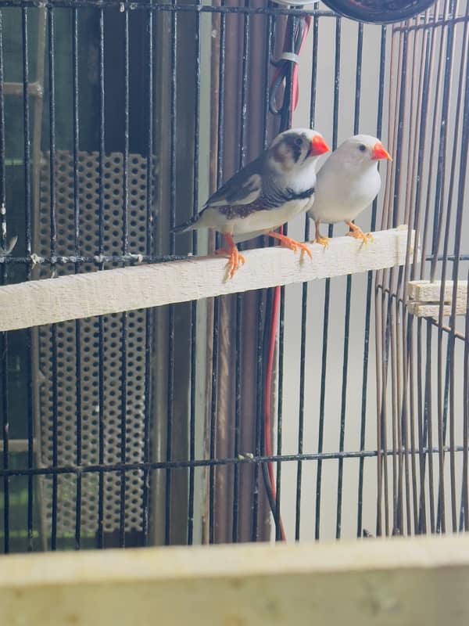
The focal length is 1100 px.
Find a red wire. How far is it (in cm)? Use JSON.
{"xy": [276, 309], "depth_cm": 70.3}
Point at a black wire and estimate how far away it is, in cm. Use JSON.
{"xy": [284, 126], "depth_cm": 66.2}
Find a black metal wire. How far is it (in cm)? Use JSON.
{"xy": [55, 243], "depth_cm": 70.2}
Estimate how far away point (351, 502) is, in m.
0.895
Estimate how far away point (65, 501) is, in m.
0.856
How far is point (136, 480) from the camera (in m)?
0.873
